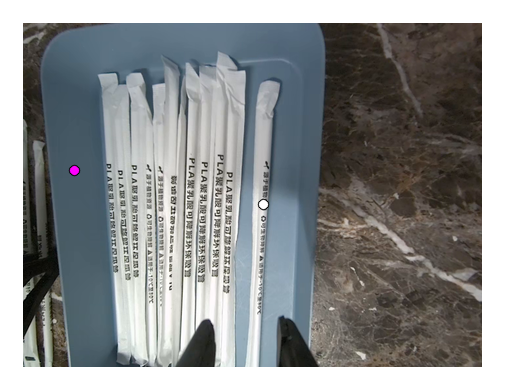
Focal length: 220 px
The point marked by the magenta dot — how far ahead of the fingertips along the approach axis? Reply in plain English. The approach depth from the fingertips to the point marked by the magenta dot is about 4 inches.
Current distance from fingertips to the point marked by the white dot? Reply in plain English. Distance from the claw tips to the point marked by the white dot is estimated at 3 inches.
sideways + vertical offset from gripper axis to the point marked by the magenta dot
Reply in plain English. Centering the claw on the point marked by the magenta dot means moving it 5 inches left and 1 inch up.
